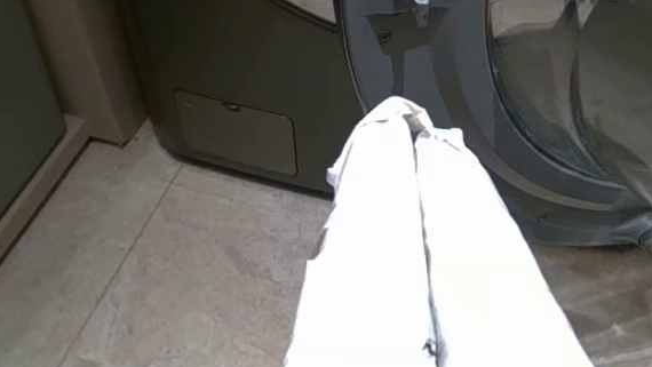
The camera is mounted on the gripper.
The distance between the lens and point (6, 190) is 0.98 meters.
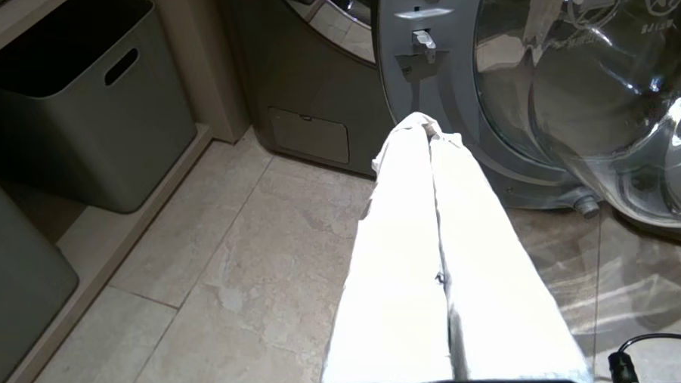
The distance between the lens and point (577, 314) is 0.83 meters.
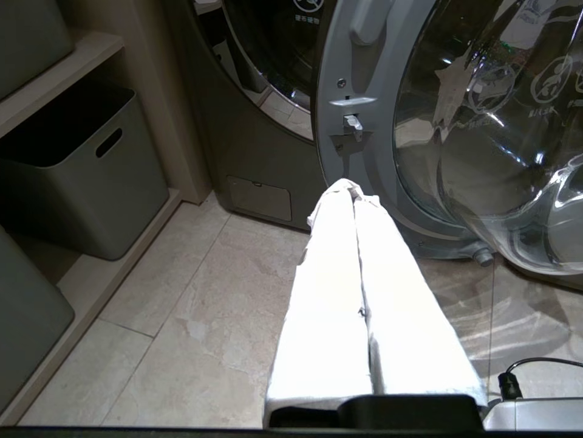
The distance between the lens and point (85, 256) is 0.99 meters.
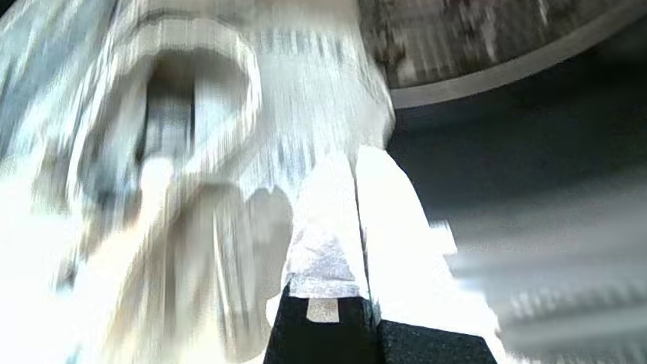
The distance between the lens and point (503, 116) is 0.34 meters.
